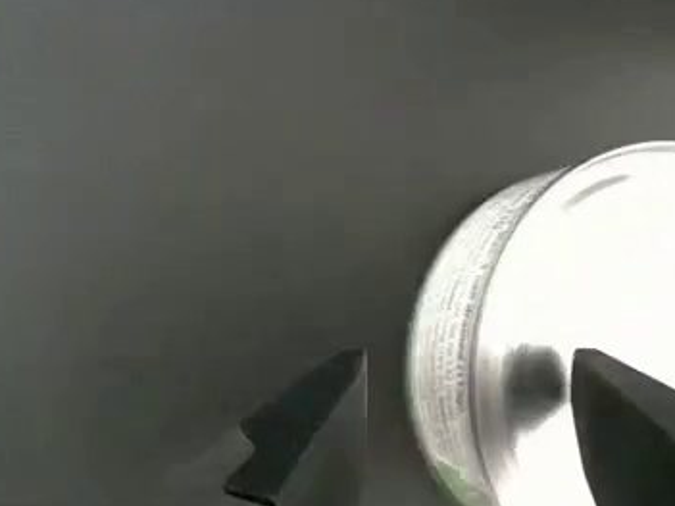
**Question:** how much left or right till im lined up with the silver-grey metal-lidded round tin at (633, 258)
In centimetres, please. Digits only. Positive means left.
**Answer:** -3.3

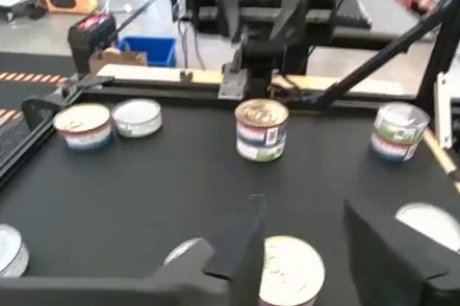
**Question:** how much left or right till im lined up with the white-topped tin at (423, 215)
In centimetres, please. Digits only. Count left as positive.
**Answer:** -19.0

